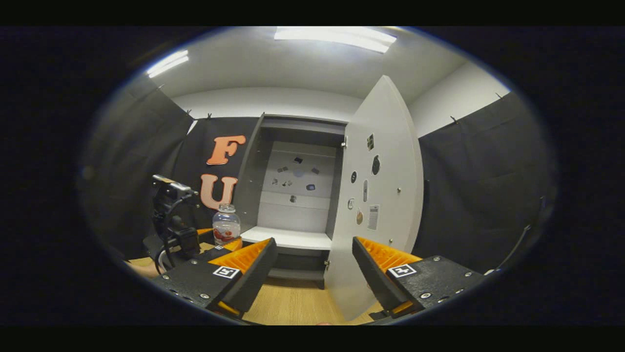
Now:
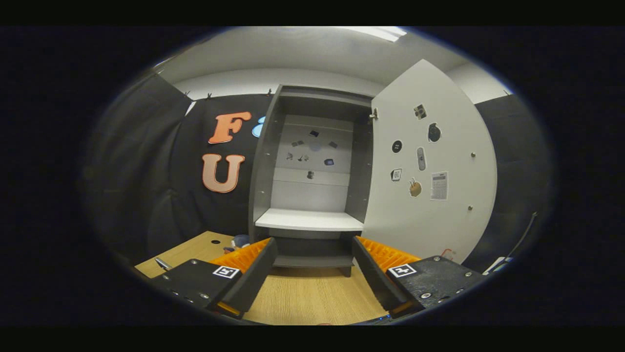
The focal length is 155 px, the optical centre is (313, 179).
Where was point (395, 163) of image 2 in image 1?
[351, 193]
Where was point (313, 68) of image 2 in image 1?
[310, 90]
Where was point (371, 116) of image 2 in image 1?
[342, 145]
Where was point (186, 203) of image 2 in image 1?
[185, 216]
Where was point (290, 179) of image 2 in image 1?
[275, 202]
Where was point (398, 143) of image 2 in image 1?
[354, 173]
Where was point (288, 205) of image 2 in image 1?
[273, 225]
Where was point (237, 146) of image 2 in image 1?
[231, 168]
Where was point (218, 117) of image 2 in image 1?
[216, 139]
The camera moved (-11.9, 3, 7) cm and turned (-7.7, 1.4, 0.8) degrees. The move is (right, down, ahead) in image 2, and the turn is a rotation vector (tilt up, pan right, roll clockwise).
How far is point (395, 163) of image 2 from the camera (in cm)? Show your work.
Same point in image 1: (351, 193)
Lens distortion: too large to triangulate
Estimated depth: about 36.9 cm
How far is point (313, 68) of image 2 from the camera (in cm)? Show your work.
Same point in image 1: (310, 90)
Lens distortion: too large to triangulate
Estimated depth: about 161.5 cm
